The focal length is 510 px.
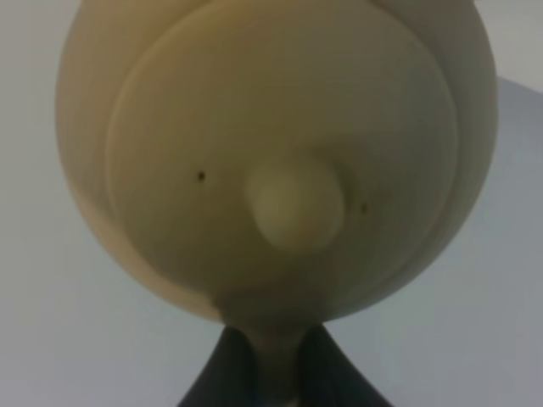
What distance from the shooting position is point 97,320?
0.246 metres

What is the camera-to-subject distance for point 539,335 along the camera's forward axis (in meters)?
0.273

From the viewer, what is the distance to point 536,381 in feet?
0.917
